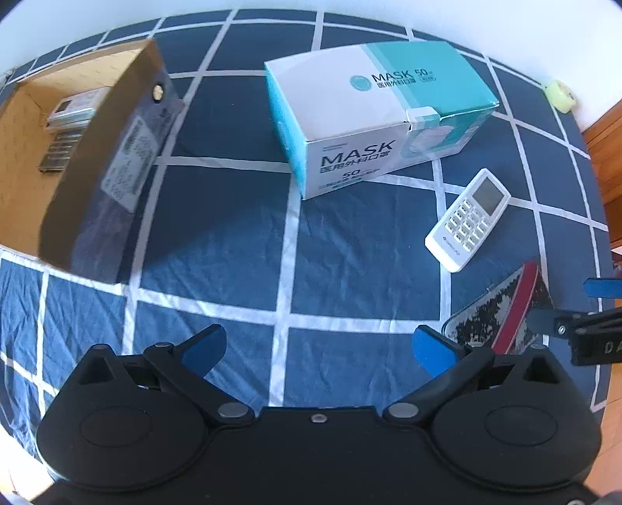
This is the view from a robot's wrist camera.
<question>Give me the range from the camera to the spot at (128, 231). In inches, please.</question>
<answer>10.4 inches</answer>
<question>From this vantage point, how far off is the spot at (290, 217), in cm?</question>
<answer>28.1 centimetres</answer>
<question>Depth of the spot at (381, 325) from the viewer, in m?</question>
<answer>0.262 metres</answer>
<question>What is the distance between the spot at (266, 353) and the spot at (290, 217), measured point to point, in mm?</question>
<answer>132 millimetres</answer>
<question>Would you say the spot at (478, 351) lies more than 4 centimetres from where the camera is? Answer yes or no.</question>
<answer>yes</answer>
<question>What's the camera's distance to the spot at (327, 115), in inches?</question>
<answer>7.7 inches</answer>
